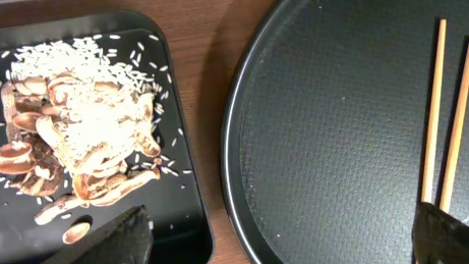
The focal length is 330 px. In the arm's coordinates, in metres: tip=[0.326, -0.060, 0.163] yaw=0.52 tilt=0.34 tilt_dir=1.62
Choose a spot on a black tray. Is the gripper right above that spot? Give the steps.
Black tray: pixel (4, 243)
Where the gripper would land: (248, 115)
Offset right in the image ≈ -0.183 m
Offset up in the image ≈ -0.094 m
Image right, in the arm's axes = (cos(yaw), sin(yaw)) = (cos(0.52), sin(0.52)) = (0.868, 0.497)
Image up, in the arm's axes = (-sin(yaw), cos(yaw)) = (-0.497, 0.868)
Move = offset right × image right + offset up × image up = -0.183 × (0.868, 0.497) + (-0.094) × (-0.497, 0.868) = (-0.112, -0.173) m
Goal = tip + move = (0.326, -0.060) + (-0.112, -0.173) = (0.214, -0.233) m
Length of the move = √((-0.112)² + (-0.173)²) = 0.206 m
Lined up (within 0.02 m)? 0.206 ≥ 0.02, so no
